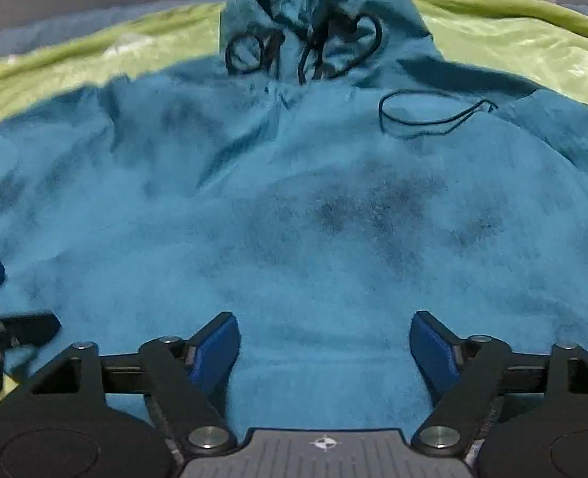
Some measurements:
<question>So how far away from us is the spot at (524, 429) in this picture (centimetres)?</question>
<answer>5.4 cm.</answer>
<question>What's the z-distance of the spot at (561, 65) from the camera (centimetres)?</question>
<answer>48.8 cm.</answer>
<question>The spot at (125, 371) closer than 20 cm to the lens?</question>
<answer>Yes.</answer>
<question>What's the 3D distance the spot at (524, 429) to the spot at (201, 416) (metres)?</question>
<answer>0.058 m.</answer>
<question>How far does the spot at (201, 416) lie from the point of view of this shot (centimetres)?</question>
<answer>6.7 cm.</answer>
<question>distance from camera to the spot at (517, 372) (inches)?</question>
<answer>3.0 in.</answer>
